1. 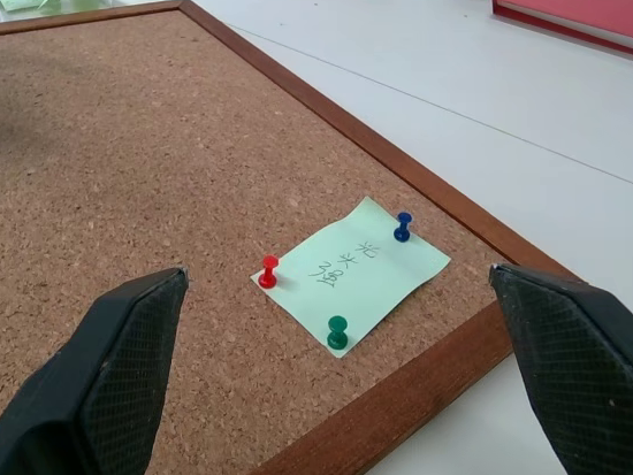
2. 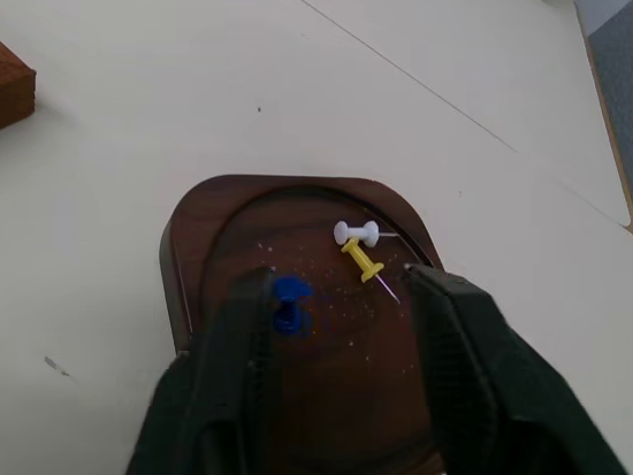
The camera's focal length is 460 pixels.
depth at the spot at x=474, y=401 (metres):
0.064
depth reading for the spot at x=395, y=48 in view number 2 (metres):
0.261
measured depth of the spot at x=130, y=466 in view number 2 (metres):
0.056
